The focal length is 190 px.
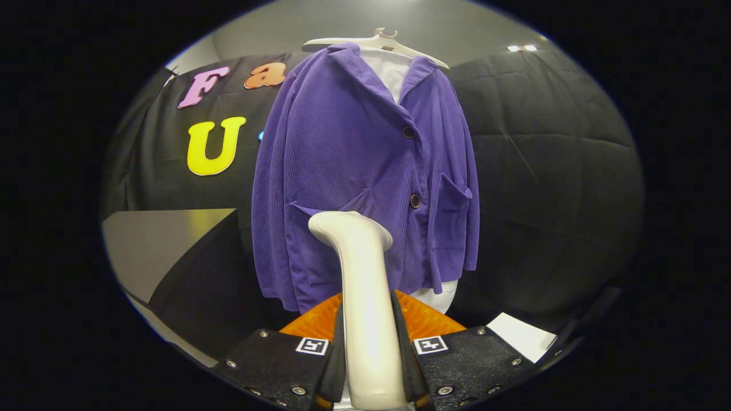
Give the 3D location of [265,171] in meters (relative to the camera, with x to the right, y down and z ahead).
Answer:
(-0.162, -0.074, 0.252)

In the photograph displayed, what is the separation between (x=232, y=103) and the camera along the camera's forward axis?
536 mm

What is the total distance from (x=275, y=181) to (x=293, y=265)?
140 millimetres

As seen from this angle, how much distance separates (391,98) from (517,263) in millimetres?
732

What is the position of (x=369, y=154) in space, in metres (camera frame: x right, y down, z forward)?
(0.000, -0.098, 0.263)

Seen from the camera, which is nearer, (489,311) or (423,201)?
(423,201)

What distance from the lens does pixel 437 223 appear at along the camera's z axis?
29.5cm

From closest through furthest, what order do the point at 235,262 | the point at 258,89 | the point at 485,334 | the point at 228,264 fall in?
the point at 485,334 < the point at 228,264 < the point at 235,262 < the point at 258,89

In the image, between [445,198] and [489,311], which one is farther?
[489,311]

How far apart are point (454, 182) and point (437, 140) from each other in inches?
3.60

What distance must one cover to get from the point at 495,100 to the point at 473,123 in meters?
0.190

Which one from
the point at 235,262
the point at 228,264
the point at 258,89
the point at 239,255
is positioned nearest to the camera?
the point at 228,264

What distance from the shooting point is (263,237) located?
271mm

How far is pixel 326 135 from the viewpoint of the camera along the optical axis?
24.0 cm

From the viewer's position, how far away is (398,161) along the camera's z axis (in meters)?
0.271

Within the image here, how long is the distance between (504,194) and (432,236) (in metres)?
0.528

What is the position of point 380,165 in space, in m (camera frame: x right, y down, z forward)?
(0.015, -0.080, 0.269)

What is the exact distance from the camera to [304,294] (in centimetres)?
24.8

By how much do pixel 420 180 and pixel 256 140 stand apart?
74.6 cm

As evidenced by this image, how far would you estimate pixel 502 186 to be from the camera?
58.2 cm

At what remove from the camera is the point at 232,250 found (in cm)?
24.9

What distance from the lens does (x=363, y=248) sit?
14.3cm

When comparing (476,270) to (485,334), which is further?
(476,270)
